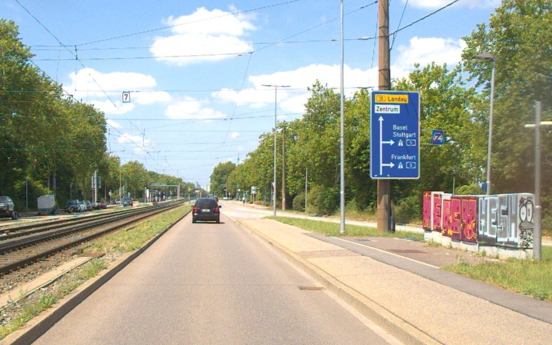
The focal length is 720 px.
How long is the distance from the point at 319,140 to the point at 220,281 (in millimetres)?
62725

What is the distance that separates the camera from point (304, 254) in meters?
18.1

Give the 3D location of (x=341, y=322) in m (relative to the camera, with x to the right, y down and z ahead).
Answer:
(0.82, 1.80, 9.06)

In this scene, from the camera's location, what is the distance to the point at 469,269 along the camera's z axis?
1280cm

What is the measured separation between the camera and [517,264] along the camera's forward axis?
42.9 ft

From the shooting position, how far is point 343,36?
2682 cm

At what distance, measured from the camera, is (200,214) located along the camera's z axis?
146 ft

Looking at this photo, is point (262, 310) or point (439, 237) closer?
point (262, 310)

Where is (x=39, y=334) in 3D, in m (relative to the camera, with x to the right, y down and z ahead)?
(-2.57, 1.67, 7.62)

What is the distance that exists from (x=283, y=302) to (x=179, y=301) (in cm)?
155

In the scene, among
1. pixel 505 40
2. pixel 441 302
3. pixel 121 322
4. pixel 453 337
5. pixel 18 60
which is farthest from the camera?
pixel 18 60

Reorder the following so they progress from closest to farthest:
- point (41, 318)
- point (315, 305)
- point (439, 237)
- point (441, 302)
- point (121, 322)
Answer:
point (41, 318) → point (121, 322) → point (441, 302) → point (315, 305) → point (439, 237)

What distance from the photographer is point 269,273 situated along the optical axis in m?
14.8

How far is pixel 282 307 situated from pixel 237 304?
73 cm

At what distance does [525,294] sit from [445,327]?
2.69 metres

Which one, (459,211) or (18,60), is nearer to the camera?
(459,211)

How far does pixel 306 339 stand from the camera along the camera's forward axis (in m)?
7.87

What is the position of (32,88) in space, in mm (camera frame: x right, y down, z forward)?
(-24473, -8074, 71267)

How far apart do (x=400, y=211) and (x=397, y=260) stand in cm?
4679

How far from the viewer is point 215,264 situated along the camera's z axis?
54.8ft

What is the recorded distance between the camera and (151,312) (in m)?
9.68

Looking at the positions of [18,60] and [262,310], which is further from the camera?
[18,60]

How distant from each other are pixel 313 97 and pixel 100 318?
69460 millimetres
